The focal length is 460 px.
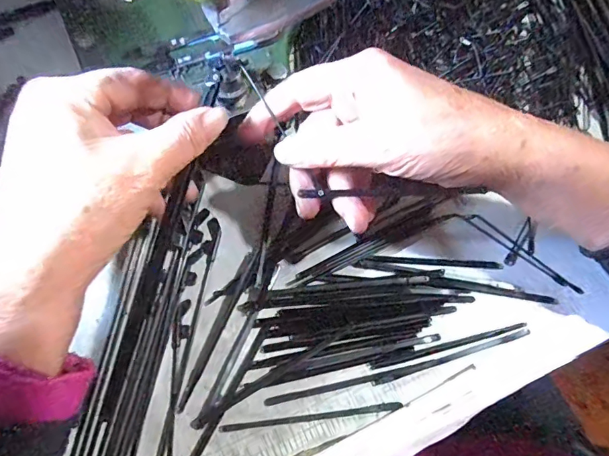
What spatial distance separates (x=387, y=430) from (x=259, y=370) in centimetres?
7.9

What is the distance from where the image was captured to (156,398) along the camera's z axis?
25.1 centimetres

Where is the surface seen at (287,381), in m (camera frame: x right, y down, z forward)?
(-0.010, 0.087, 0.259)

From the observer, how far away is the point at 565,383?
2.063 feet

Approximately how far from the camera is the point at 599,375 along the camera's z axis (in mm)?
580

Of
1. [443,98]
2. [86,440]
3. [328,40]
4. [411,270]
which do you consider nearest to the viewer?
[443,98]

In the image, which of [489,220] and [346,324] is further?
[489,220]

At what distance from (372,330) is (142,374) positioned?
0.133 metres

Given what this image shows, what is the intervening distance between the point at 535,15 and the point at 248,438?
360 mm

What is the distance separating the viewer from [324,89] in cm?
23.8

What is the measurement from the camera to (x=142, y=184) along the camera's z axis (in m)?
0.193

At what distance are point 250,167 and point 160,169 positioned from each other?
0.104m

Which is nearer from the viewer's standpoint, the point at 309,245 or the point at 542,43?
the point at 309,245

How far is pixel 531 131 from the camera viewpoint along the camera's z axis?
0.215m

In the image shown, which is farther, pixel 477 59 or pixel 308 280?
pixel 477 59

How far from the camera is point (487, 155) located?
0.212 meters

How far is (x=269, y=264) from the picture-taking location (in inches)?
10.91

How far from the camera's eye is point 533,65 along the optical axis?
1.093 ft

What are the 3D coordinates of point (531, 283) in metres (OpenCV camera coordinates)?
(0.144, 0.036, 0.289)

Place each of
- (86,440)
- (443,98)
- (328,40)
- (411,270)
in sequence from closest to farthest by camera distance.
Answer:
(443,98)
(86,440)
(411,270)
(328,40)

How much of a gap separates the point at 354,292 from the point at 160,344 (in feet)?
0.380

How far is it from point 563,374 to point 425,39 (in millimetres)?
524

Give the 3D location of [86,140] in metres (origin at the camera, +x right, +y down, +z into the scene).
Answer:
(-0.087, -0.035, 0.187)
